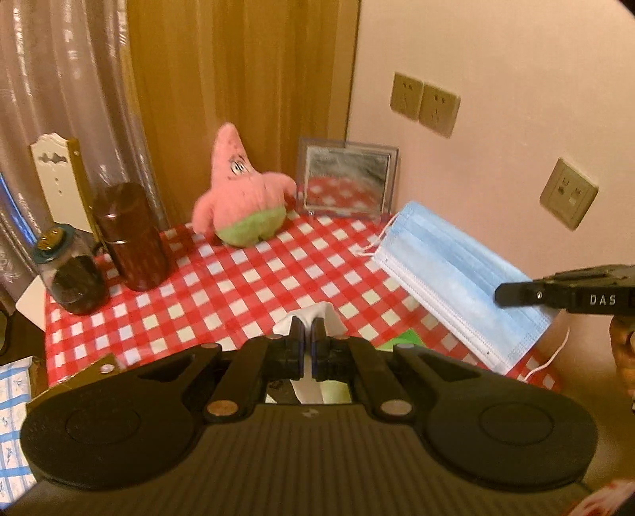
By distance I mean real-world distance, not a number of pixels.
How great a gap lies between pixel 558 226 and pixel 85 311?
87.4 cm

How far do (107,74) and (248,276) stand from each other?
115.3 centimetres

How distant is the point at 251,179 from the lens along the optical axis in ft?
1.84

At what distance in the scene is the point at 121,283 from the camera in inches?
20.78

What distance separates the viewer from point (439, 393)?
61 mm

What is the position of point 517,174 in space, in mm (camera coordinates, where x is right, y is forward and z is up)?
(355, 403, 132)

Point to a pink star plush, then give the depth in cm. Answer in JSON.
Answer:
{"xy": [242, 199], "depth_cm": 54.2}

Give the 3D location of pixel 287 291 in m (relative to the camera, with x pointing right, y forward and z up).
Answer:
(-0.041, 0.546, -0.074)

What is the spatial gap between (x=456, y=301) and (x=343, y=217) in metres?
0.48

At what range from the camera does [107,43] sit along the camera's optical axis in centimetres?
79.4

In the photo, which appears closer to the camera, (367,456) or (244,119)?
(367,456)

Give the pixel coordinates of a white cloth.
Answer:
(308, 314)

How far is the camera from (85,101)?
88.1 cm

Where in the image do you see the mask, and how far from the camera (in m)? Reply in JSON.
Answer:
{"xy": [449, 278], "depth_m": 0.235}

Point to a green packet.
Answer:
[405, 339]

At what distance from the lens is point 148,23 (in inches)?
13.25

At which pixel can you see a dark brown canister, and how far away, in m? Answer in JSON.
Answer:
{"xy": [131, 238], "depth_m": 0.448}

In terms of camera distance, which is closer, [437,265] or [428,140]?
[437,265]

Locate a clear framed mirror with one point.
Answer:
(347,177)

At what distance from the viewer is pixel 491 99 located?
15.21 inches

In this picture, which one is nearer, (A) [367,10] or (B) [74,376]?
(B) [74,376]

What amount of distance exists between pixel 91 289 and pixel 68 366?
0.523 ft

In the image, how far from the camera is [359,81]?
641 millimetres
